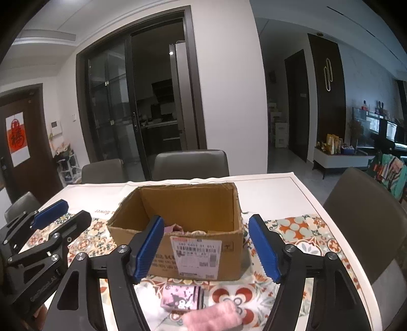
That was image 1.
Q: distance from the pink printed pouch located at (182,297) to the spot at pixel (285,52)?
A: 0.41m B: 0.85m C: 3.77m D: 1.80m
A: C: 3.77m
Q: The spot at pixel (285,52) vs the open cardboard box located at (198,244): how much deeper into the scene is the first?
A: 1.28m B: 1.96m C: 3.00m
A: B: 1.96m
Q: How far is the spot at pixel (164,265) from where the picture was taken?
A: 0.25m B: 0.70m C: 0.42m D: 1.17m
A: A: 0.25m
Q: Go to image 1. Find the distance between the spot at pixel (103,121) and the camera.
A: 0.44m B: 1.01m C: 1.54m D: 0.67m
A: C: 1.54m
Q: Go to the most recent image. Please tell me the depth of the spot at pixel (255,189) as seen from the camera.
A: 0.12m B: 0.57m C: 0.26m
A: B: 0.57m
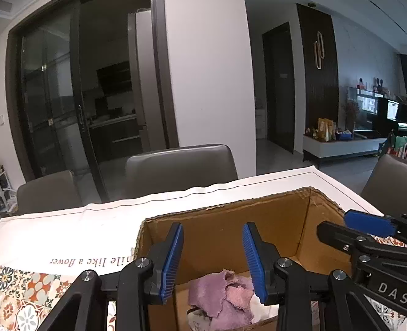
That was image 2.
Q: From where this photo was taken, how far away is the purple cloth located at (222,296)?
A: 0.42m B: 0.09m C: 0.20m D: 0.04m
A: C: 0.20m
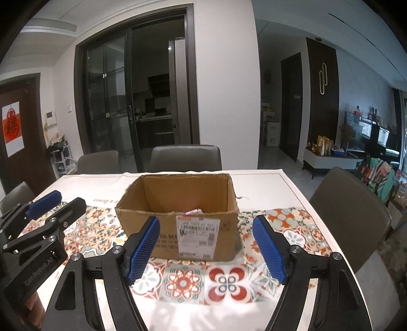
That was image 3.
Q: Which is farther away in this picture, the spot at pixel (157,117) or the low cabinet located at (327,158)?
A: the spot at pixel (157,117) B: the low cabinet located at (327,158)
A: A: the spot at pixel (157,117)
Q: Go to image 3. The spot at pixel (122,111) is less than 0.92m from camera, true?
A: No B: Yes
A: A: No
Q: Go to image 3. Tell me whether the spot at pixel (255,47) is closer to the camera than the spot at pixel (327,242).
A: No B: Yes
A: A: No
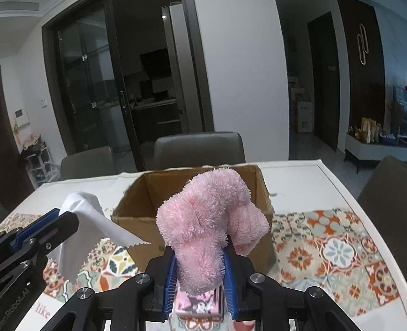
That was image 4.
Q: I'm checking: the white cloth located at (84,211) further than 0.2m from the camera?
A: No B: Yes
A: A: No
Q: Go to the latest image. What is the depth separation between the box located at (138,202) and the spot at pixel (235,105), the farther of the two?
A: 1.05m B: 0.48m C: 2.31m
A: A: 1.05m
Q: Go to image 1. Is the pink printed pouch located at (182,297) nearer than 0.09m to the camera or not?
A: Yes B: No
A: B: No
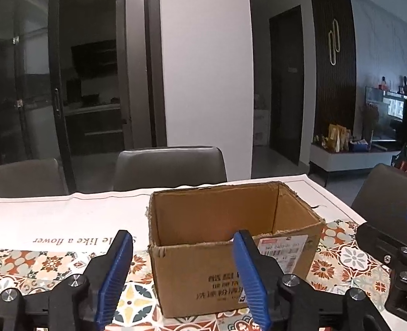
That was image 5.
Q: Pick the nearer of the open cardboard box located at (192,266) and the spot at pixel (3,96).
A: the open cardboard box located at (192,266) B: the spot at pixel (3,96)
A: A: the open cardboard box located at (192,266)
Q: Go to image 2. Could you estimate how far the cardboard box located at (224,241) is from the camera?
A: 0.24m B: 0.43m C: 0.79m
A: A: 0.24m
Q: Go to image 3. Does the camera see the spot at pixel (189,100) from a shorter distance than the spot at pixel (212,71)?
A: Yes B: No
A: B: No
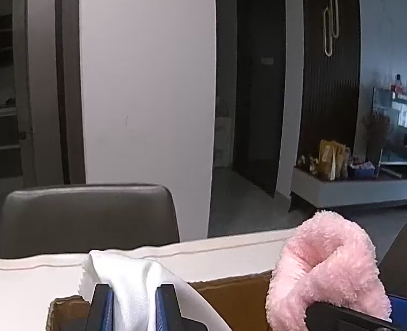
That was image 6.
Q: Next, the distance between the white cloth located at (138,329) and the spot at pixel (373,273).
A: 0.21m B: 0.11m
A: B: 0.11m
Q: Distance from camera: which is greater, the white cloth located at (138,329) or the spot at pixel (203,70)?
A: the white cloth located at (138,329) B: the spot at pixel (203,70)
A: B: the spot at pixel (203,70)
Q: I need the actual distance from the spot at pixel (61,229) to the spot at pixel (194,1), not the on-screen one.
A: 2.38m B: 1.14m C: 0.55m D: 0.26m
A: B: 1.14m
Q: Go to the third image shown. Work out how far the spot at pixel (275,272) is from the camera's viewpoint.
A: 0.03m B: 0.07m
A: B: 0.07m
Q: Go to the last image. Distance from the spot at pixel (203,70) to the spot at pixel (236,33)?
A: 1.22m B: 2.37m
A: B: 2.37m
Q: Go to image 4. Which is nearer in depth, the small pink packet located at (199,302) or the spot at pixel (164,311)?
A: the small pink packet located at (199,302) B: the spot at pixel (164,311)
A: B: the spot at pixel (164,311)
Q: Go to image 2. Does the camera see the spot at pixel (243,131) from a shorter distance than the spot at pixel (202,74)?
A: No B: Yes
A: A: No
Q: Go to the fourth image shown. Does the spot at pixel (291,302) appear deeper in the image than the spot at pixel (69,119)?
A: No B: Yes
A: A: No
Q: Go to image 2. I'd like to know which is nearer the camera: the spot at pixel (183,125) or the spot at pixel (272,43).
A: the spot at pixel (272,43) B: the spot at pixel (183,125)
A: B: the spot at pixel (183,125)
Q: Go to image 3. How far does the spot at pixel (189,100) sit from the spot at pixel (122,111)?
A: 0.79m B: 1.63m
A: A: 0.79m
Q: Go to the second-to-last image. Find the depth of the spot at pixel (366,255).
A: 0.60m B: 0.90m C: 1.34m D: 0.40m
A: D: 0.40m
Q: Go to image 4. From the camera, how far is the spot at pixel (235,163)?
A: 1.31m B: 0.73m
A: B: 0.73m
